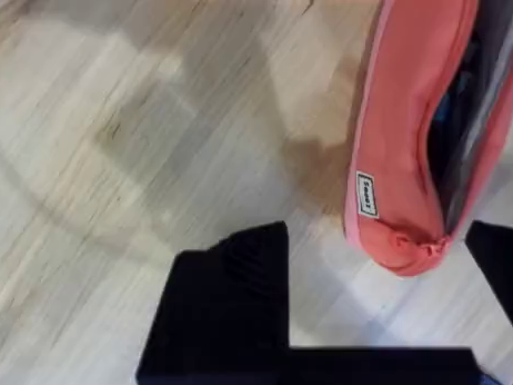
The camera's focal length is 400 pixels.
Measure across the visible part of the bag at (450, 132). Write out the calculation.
True span ≈ 10.1 cm
Endpoints: (361, 112), (503, 145)
Span in pixels = √((503 − 361)² + (145 − 112)²) = 146 px
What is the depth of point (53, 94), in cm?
27.2
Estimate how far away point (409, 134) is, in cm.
27.0
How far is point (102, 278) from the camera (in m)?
0.316
